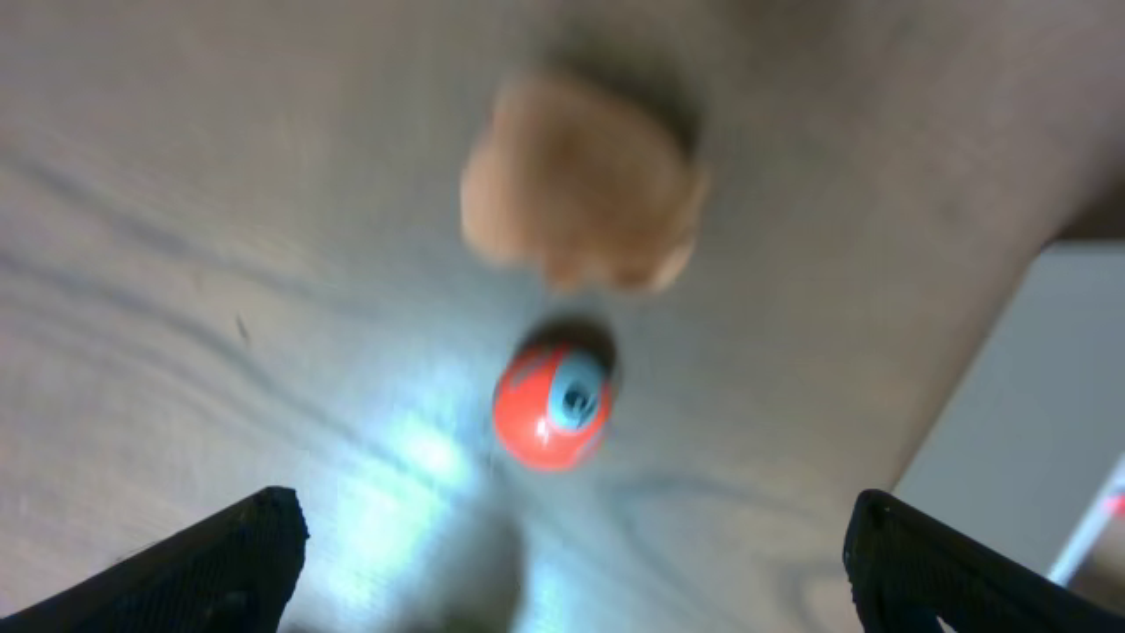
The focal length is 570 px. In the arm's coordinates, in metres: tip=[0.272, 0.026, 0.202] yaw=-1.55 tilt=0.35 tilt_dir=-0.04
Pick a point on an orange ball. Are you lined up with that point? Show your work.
Orange ball: pixel (552, 403)
Going straight down, the gripper lands at: (555, 350)
Error right in the picture ≈ -0.001 m
Error up in the picture ≈ -0.022 m
Picture right, in the arm's axes = (cos(yaw), sin(yaw)) = (cos(-1.55), sin(-1.55)) = (0.021, -1.000)
Picture up, in the arm's axes = (-sin(yaw), cos(yaw)) = (1.000, 0.021)
Move = error right × picture right + error up × picture up = -0.001 × (0.021, -1.000) + (-0.022) × (1.000, 0.021) = (-0.022, 0.001) m
Goal = tip + move = (0.272, 0.026) + (-0.022, 0.001) = (0.250, 0.027) m
Length of the move = √((-0.022)² + 0.001²) = 0.022 m
Lined up (within 0.02 m)? 0.022 ≥ 0.02, so no
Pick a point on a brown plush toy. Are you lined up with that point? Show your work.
Brown plush toy: pixel (584, 185)
Going straight down, the gripper lands at: (555, 350)
Error right in the picture ≈ 0.009 m
Error up in the picture ≈ 0.070 m
Picture right, in the arm's axes = (cos(yaw), sin(yaw)) = (cos(-1.55), sin(-1.55)) = (0.021, -1.000)
Picture up, in the arm's axes = (-sin(yaw), cos(yaw)) = (1.000, 0.021)
Move = error right × picture right + error up × picture up = 0.009 × (0.021, -1.000) + 0.070 × (1.000, 0.021) = (0.070, -0.008) m
Goal = tip + move = (0.272, 0.026) + (0.070, -0.008) = (0.342, 0.018) m
Length of the move = √(0.070² + (-0.008)²) = 0.070 m
Lined up (within 0.02 m)? 0.070 ≥ 0.02, so no
